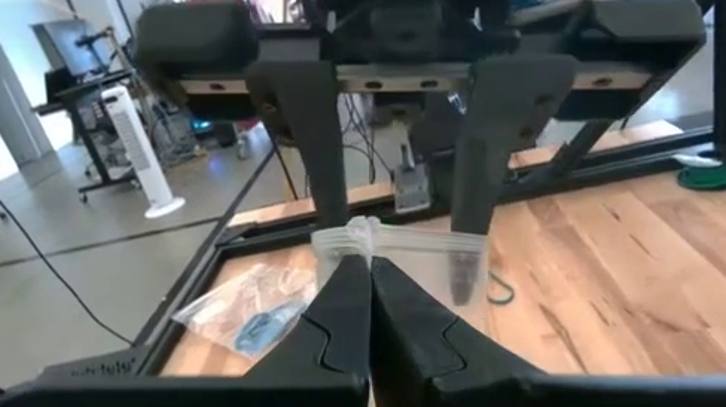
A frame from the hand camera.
camera to point (482, 214) distance pls
=> The photo places point (482, 214) at a depth of 16 cm.
Does point (155, 364) fall at a range of less than 80 cm from the camera?
=> Yes
Compute the norm of the vector from point (482, 214) to point (64, 198).
=> Measured point to point, point (482, 214) and point (64, 198) are 527 cm apart.
